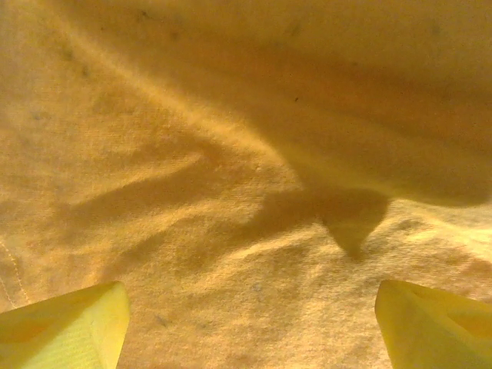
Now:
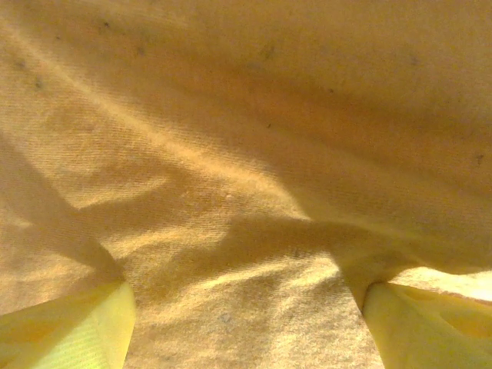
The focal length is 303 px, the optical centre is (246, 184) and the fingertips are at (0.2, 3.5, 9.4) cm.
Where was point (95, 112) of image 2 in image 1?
[135, 94]
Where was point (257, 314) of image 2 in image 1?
[288, 282]
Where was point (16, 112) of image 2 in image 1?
[67, 99]
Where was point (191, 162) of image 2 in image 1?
[223, 137]
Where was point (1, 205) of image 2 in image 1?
[54, 185]
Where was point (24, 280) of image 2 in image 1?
[75, 253]
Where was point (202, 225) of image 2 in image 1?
[234, 197]
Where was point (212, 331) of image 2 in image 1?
[245, 300]
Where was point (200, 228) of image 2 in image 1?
[232, 200]
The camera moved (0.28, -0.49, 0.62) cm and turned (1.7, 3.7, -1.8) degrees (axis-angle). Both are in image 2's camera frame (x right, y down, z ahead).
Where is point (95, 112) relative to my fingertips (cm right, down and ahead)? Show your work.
Match in image 1: (135, 94)
Lens distortion: small
Without the rotation = (135, 94) rotated by (-1.7, -3.7, 1.8) degrees = (116, 98)
Disparity in x = 116 - 95 = 21 px
Pixels from centre = 116 - 246 = -130 px
Depth = (focal length * move right - pixels from centre * move ahead) / disparity = (303 * 0.28 - (-130) * 0.62) / 21 = (84.84 - (-80.6)) / 21 = 165.44 / 21 = 7.9 cm
Right of the camera = (x - centre x) * depth / focal length = (95 - 246) * 7.9 / 303 = -3.9 cm
Down from the camera = (y - centre y) * depth / focal length = (112 - 184) * 7.9 / 303 = -1.9 cm
Offset = (right, down, depth) - fingertips = (-3.9, -1.9, 7.9) - (0.2, 3.5, 9.4) = (-4.1, -5.4, -1.5) cm
If I closed now, would that point be between the fingertips? no
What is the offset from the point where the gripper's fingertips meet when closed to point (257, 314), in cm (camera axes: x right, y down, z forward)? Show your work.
Match in image 1: (288, 282)
Lens distortion: small
Without the rotation = (288, 282) rotated by (-1.7, -3.7, 1.8) degrees = (265, 292)
Disparity in y = 292 - 314 = -22 px
Pixels from centre = 292 - 184 = 108 px
Depth = (focal length * move down - pixels from centre * move ahead) / disparity = (303 * (-0.49) - 108 * 0.62) / (-22) = (-148.47 - 66.96) / (-22) = -215.43 / (-22) = 9.8 cm
Right of the camera = (x - centre x) * depth / focal length = (257 - 246) * 9.8 / 303 = 0.4 cm
Down from the camera = (y - centre y) * depth / focal length = (314 - 184) * 9.8 / 303 = 4.2 cm
Offset = (right, down, depth) - fingertips = (0.4, 4.2, 9.8) - (0.2, 3.5, 9.4) = (0.2, 0.7, 0.4) cm
If I closed now, would that point be between the fingertips? yes
